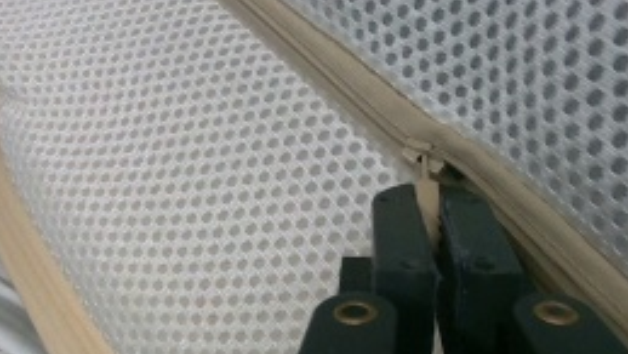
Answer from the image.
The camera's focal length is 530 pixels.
> For this image, determine the depth of the zipper at (352, 88). (Unit: cm) No need to be exact.
~13 cm
> Where along the depth axis is the spot at (415, 95), counting from the camera in cm? No need to be exact.
~12 cm
> What's the distance to the spot at (389, 144) from the camera position in cm? No need to be exact.
~12 cm
> Estimate the camera's range to the spot at (340, 44). (Unit: cm) No need to be exact.
~14 cm
> What is the range offset of the spot at (338, 212) behind the spot at (500, 204) in cm? No need to be exact.
~2 cm
